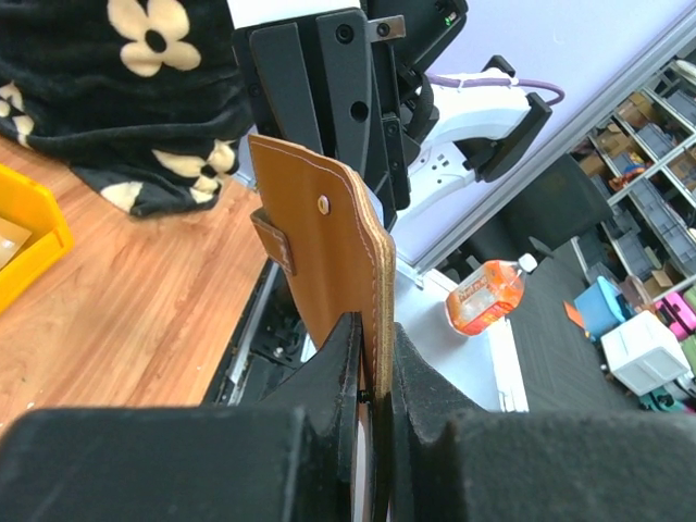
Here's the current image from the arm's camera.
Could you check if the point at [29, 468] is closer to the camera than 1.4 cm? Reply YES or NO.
NO

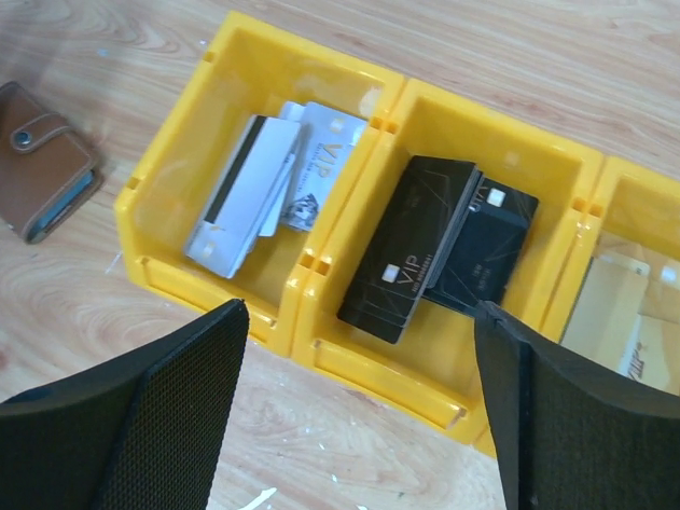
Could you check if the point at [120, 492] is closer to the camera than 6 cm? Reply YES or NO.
NO

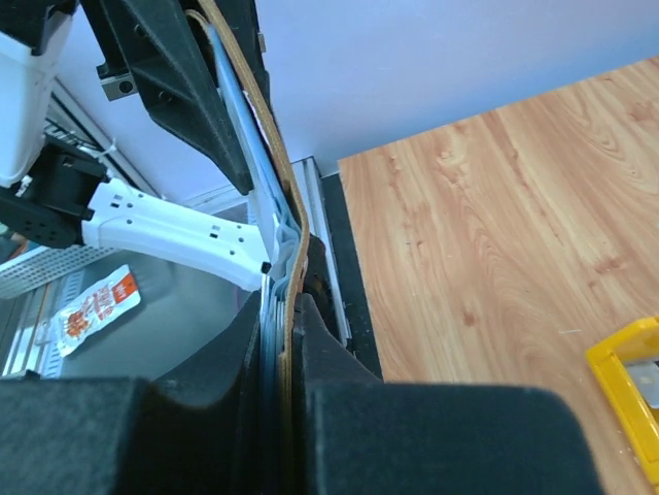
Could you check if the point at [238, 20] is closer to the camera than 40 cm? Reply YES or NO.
YES

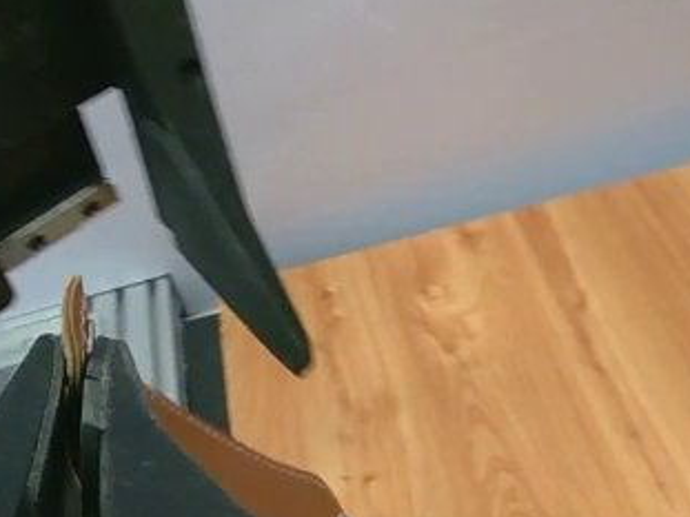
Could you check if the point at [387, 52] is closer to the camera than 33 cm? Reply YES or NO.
NO

